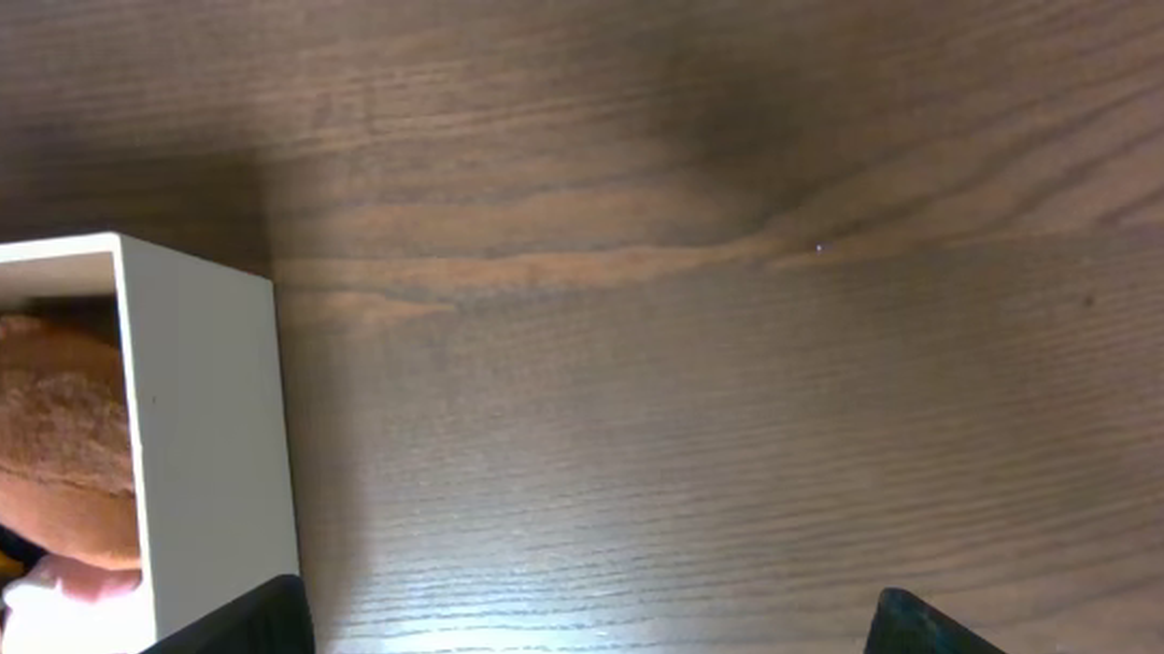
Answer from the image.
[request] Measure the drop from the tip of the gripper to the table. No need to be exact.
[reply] I'd estimate 21 centimeters.
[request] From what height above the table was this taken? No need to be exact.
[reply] It's 30 centimeters up.
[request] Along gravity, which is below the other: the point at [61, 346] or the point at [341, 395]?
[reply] It's the point at [341, 395].
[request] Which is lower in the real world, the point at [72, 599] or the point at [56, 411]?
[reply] The point at [72, 599] is lower.
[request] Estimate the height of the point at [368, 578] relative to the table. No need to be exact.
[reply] It's 0 centimeters up.
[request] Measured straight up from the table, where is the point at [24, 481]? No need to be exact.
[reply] It's 9 centimeters up.
